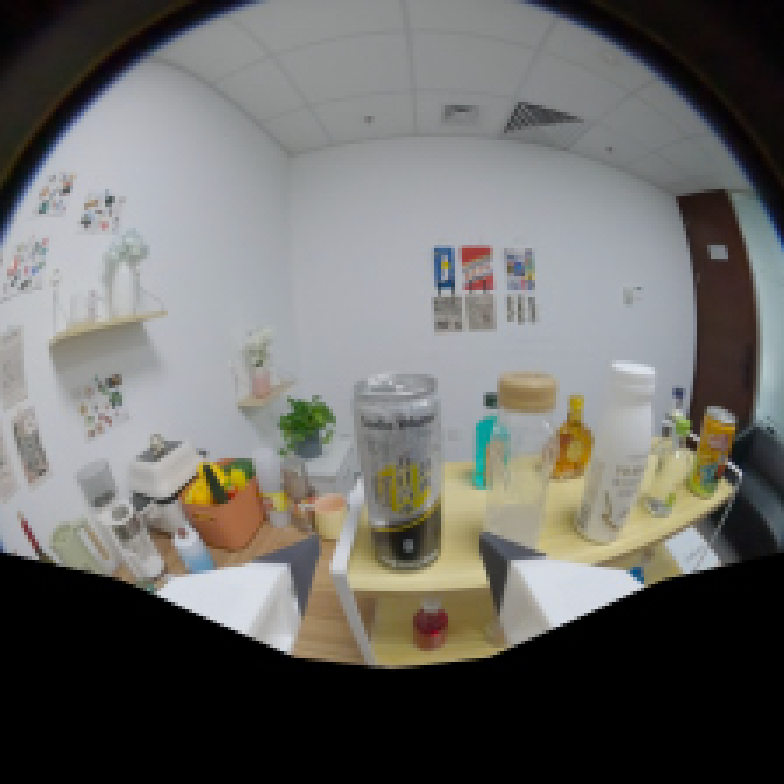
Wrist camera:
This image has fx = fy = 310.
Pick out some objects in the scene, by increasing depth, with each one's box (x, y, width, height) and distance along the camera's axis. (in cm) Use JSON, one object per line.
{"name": "silver soda can", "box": [354, 374, 87, 196], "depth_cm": 16.7}
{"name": "white bottle", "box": [574, 364, 80, 178], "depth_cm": 17.4}
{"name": "clear glass bottle", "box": [483, 371, 73, 179], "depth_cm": 17.6}
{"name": "red bottle", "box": [413, 598, 35, 53], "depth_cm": 24.5}
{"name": "clear glass bottle", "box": [553, 396, 42, 84], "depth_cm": 28.7}
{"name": "teal bottle", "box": [472, 392, 25, 98], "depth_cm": 29.4}
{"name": "white rice cooker", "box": [130, 434, 73, 102], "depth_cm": 57.6}
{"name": "orange basket", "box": [178, 480, 88, 73], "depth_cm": 58.6}
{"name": "white bottle", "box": [252, 448, 38, 80], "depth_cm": 67.2}
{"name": "white vase", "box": [252, 368, 18, 31], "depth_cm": 133.1}
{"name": "green potted plant", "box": [280, 396, 56, 62], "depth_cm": 138.3}

